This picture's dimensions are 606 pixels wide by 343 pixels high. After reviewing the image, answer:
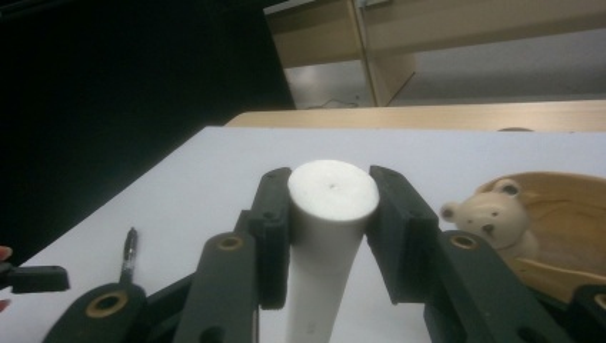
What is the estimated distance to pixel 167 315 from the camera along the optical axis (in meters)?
0.065

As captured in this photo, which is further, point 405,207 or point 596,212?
point 596,212

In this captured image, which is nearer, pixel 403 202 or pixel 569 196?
pixel 403 202

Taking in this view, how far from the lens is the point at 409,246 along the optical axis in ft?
0.238

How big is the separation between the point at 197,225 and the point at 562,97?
5.640ft

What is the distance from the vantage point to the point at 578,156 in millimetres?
270

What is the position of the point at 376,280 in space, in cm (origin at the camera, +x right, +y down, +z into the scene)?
(5.7, 8.5, 24.1)

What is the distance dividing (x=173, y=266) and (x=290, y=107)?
3.987 feet

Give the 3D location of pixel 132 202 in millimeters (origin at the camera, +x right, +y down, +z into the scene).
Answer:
(-272, 49, 494)

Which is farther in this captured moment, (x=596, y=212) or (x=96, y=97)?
(x=96, y=97)

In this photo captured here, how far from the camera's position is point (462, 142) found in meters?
0.340

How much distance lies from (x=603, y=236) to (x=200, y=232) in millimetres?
349

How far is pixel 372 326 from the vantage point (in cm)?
21.4

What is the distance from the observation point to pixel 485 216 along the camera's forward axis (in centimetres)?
13.2

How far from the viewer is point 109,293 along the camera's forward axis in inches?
2.29

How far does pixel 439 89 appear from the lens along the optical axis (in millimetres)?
1843

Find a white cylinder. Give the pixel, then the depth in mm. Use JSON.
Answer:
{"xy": [326, 236], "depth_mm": 86}

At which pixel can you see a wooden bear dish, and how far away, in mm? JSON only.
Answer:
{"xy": [543, 215], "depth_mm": 179}

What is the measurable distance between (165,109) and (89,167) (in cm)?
32.5
